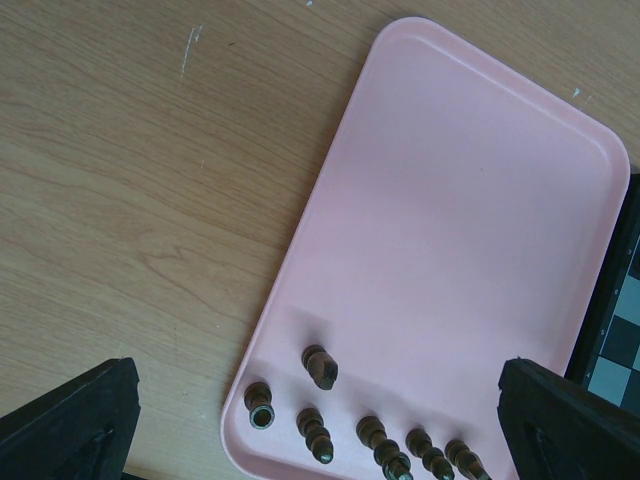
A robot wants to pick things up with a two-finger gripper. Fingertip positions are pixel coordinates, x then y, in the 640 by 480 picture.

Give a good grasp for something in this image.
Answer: [[247, 364], [269, 433]]

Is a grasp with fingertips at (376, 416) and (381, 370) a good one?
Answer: No

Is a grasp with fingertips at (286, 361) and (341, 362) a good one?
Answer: Yes

